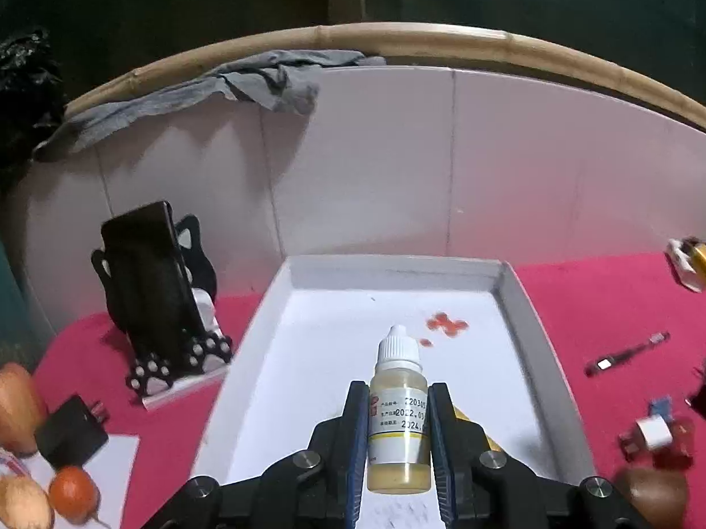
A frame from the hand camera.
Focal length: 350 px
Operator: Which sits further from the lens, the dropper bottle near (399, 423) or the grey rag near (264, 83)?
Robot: grey rag
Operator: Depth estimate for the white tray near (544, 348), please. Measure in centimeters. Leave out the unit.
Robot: 28
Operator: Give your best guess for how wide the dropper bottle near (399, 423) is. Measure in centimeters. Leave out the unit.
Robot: 2
